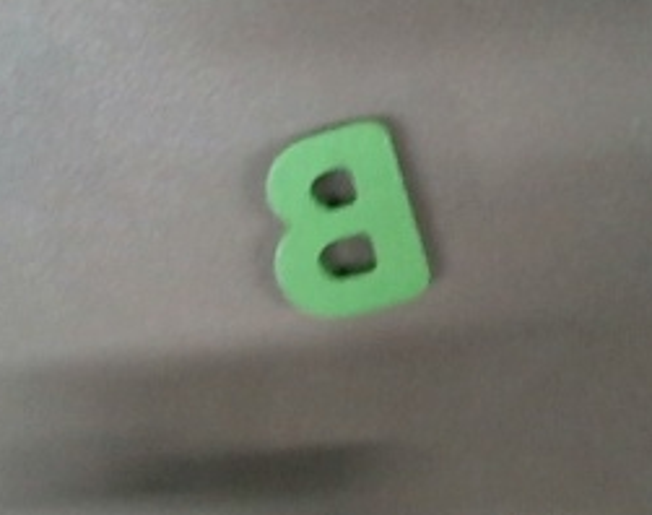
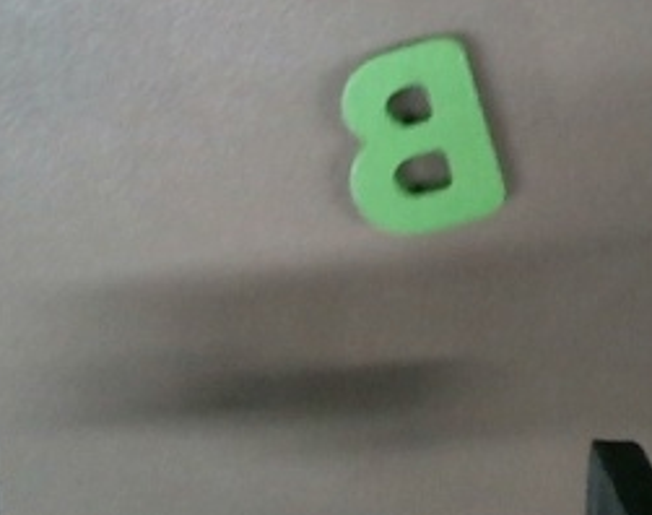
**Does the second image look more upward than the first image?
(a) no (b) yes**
a

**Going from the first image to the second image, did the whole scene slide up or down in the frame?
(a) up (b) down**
a

